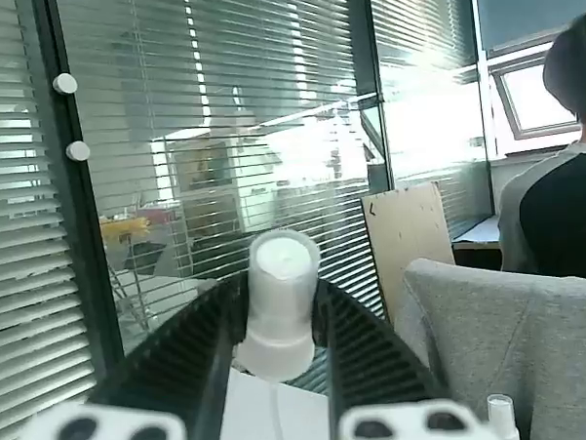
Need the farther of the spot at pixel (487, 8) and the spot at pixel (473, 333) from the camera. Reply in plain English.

Between the spot at pixel (487, 8) and the spot at pixel (473, 333), the greater distance from the camera belongs to the spot at pixel (487, 8).

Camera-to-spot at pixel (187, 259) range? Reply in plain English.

Looking through the camera, the spot at pixel (187, 259) is about 87.5 centimetres away.

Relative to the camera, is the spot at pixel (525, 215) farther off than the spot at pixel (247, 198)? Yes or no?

no

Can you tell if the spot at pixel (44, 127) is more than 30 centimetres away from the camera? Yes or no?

yes

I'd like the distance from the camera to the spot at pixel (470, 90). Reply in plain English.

The distance between the lens and the spot at pixel (470, 90) is 211.9 centimetres.

